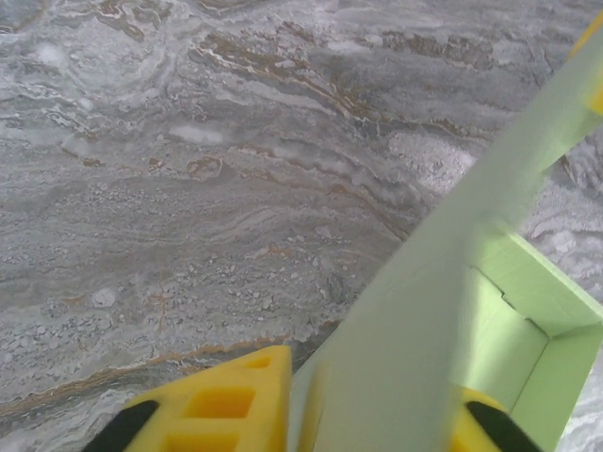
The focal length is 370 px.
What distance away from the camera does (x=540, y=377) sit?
19.5 cm

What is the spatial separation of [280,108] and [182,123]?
0.069 meters

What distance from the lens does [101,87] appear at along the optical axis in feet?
0.785

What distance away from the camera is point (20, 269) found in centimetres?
18.3

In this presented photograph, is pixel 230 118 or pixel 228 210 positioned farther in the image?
pixel 230 118

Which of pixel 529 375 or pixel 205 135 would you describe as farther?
pixel 205 135

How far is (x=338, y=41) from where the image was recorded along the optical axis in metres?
0.312

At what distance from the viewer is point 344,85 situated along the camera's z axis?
291 mm

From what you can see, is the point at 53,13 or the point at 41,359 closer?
the point at 41,359

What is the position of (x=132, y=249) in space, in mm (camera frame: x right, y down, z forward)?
(-94, 12, 200)

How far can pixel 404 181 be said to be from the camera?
0.263 meters

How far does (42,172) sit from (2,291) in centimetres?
6.9

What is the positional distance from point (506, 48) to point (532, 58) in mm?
29

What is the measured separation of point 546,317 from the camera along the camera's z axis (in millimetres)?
200

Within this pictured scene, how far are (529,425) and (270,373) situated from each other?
0.172 m

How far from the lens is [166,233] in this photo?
0.682ft

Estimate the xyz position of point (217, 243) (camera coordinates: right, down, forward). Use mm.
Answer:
(-51, 10, 212)

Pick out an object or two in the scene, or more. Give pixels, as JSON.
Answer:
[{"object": "box", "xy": [443, 282]}]
